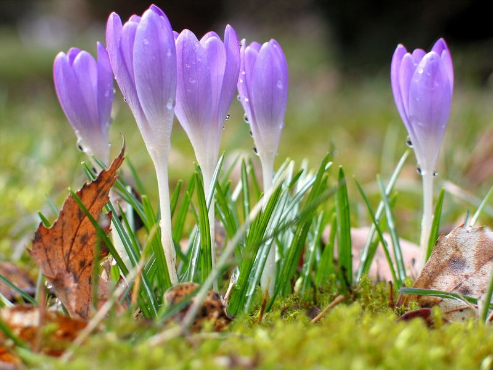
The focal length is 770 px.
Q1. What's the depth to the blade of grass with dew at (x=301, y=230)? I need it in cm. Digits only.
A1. 30.3

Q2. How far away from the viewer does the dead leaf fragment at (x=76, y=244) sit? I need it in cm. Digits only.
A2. 27.5

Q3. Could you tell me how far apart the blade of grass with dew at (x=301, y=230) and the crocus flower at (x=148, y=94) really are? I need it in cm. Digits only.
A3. 8.4

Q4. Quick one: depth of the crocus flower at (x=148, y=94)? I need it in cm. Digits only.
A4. 26.2

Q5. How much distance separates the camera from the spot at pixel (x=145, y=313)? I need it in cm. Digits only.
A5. 27.4

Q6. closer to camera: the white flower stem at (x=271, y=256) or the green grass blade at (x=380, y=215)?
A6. white flower stem

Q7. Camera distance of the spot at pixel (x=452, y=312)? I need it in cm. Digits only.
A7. 28.6

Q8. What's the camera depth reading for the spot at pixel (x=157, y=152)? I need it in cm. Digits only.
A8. 27.3

